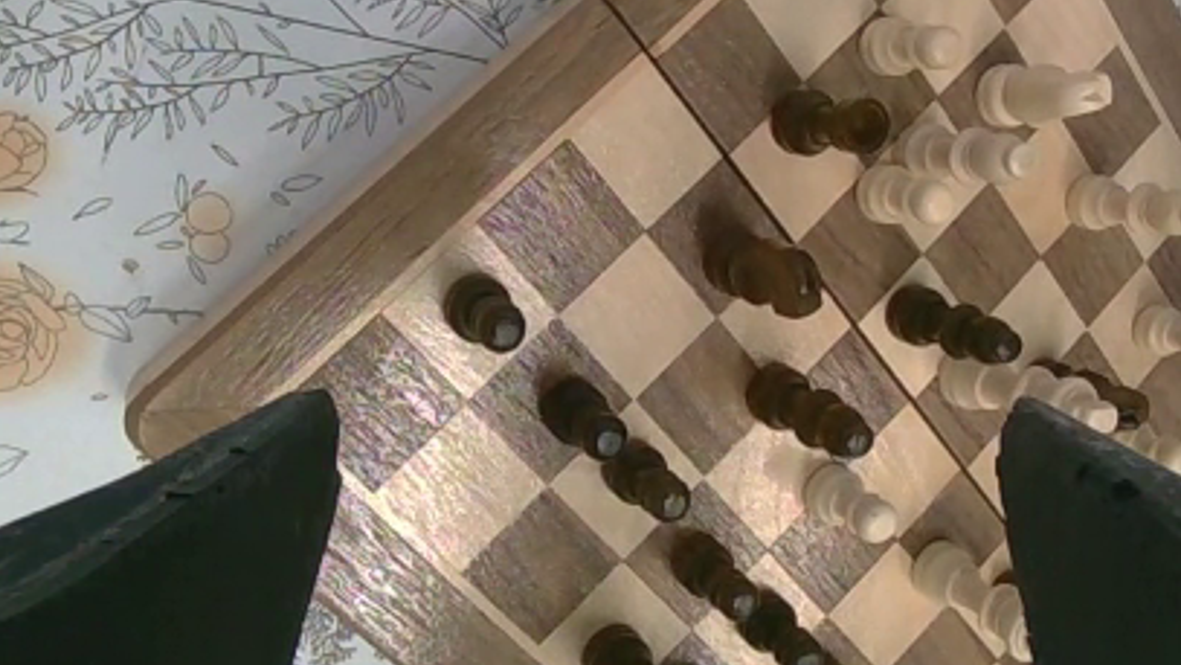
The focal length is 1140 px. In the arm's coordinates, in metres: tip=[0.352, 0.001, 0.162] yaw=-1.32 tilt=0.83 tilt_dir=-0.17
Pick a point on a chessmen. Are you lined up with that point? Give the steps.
Chessmen: pixel (816, 408)
Where the gripper would land, going straight down: (450, 294)
Error right in the picture ≈ 0.085 m
Error up in the picture ≈ -0.029 m
Picture right, in the arm's axes = (cos(yaw), sin(yaw)) = (cos(-1.32), sin(-1.32)) = (0.248, -0.969)
Picture up, in the arm's axes = (-sin(yaw), cos(yaw)) = (0.969, 0.248)
Move = error right * picture right + error up * picture up = 0.085 * (0.248, -0.969) + (-0.029) * (0.969, 0.248) = (-0.007, -0.090) m
Goal = tip + move = (0.352, 0.001) + (-0.007, -0.090) = (0.345, -0.089) m
Distance to move = sqrt((-0.007)^2 + (-0.090)^2) = 0.090 m
Lined up (within 0.02 m)? 0.090 >= 0.02, so no
